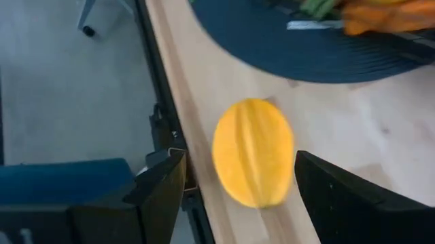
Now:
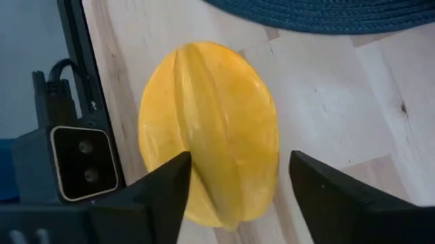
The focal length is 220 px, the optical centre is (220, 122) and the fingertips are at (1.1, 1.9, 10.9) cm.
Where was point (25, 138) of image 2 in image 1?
[154, 155]
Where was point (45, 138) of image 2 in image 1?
[166, 154]
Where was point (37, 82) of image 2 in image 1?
[151, 121]
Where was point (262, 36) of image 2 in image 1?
[286, 86]
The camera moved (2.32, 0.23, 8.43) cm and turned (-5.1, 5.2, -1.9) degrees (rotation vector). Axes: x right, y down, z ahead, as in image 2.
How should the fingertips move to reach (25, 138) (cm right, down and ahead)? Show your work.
Match in image 1: (154, 155)
Lens distortion: small
Corrected for the turn = (154, 155) rotated by (5.1, -5.2, 1.9) degrees = (132, 133)
Shift in x = 132 − 25 = 107 px
Pixels from centre = 132 − 220 = -88 px
Depth = (focal length × move right − pixels from centre × move ahead) ÷ shift = (220 × 2.32 − (-88) × 8.43) ÷ 107 = (510.4 − (-741.84)) ÷ 107 = 1252.24 ÷ 107 = 11.7 cm
Right of the camera = (x − centre x) × depth ÷ focal length = (25 − 220) × 11.7 ÷ 220 = -10.4 cm
Down from the camera = (y − centre y) × depth ÷ focal length = (138 − 122) × 11.7 ÷ 220 = 0.9 cm
From the fingertips = (right, down, depth) − fingertips = (-10.4, 0.9, 11.7) − (1.1, 1.9, 10.9) = (-11.5, -1.0, 0.8) cm
Between the fingers? no
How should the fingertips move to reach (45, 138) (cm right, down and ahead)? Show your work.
Match in image 1: (166, 154)
Lens distortion: small
Corrected for the turn = (166, 154) rotated by (5.1, -5.2, 1.9) degrees = (144, 133)
Shift in x = 144 − 45 = 99 px
Pixels from centre = 144 − 220 = -76 px
Depth = (focal length × move right − pixels from centre × move ahead) ÷ shift = (220 × 2.32 − (-76) × 8.43) ÷ 99 = (510.4 − (-640.68)) ÷ 99 = 1151.08 ÷ 99 = 11.6 cm
Right of the camera = (x − centre x) × depth ÷ focal length = (45 − 220) × 11.6 ÷ 220 = -9.2 cm
Down from the camera = (y − centre y) × depth ÷ focal length = (138 − 122) × 11.6 ÷ 220 = 0.8 cm
From the fingertips = (right, down, depth) − fingertips = (-9.2, 0.8, 11.6) − (1.1, 1.9, 10.9) = (-10.3, -1.1, 0.7) cm
Between the fingers? no
